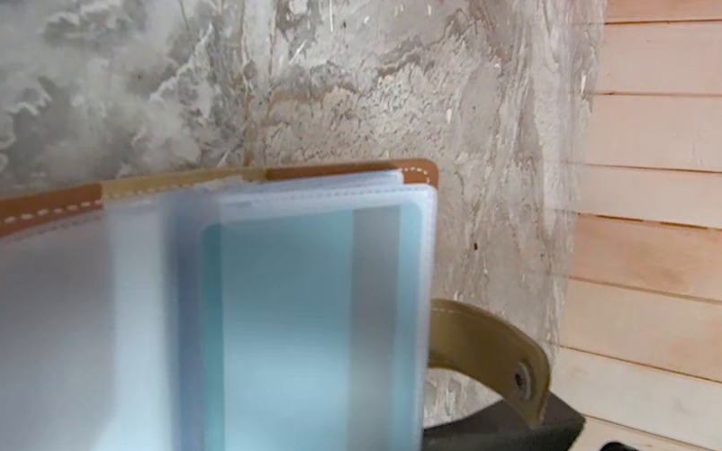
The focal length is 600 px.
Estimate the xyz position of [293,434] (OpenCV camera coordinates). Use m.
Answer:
(-0.016, 0.044, 0.135)

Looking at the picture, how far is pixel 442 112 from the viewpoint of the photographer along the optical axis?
252 mm

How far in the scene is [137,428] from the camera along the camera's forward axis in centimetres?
11.4

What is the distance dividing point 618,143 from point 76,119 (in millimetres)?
637

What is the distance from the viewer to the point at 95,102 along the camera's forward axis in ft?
0.343

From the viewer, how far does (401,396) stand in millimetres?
149

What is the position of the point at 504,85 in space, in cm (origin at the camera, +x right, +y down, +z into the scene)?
(7.3, -6.9, 32.7)

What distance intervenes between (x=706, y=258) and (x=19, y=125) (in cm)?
66.6

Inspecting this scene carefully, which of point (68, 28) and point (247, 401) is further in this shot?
point (247, 401)

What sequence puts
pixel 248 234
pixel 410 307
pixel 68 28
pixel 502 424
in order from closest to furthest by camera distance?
1. pixel 68 28
2. pixel 248 234
3. pixel 410 307
4. pixel 502 424

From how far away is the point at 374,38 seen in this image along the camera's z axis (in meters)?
0.193

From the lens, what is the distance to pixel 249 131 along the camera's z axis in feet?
0.473

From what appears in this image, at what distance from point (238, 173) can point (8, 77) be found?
58 millimetres

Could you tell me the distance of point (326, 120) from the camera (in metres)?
0.174

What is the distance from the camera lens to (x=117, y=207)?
0.104 m

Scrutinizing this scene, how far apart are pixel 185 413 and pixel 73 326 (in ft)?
0.113

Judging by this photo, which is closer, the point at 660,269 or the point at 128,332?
the point at 128,332
